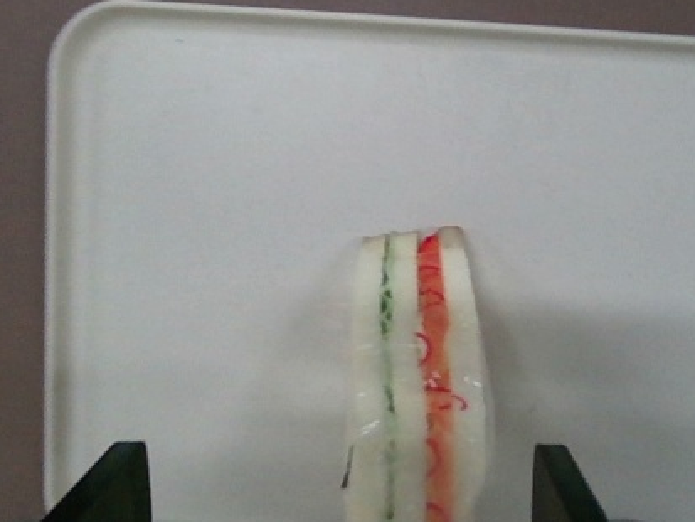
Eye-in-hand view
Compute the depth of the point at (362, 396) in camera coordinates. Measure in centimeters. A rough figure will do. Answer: 23
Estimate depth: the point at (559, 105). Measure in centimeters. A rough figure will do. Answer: 29
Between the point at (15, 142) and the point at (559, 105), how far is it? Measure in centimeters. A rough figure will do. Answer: 26
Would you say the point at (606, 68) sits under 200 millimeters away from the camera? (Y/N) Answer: N
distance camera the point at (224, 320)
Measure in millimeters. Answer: 317
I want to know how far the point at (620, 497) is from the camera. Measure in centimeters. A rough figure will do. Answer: 31
